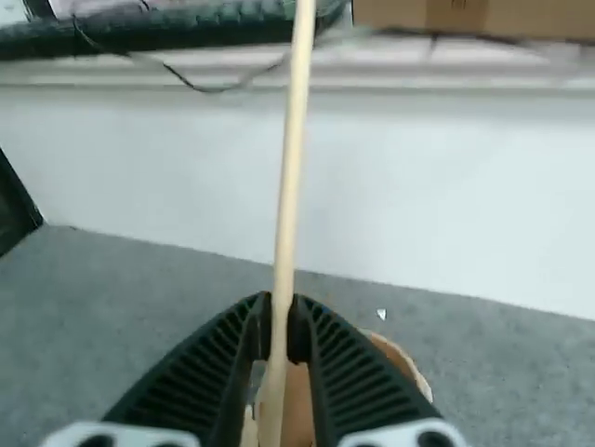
pixel (416, 397) camera distance ... 86 millimeters
depth of pixel (33, 266) ... 589 millimeters
depth reading for pixel (337, 133) ... 402 millimeters
true distance pixel (337, 133) to pixel (101, 117) ... 303 millimeters
pixel (207, 120) depth estimate ... 454 millimeters
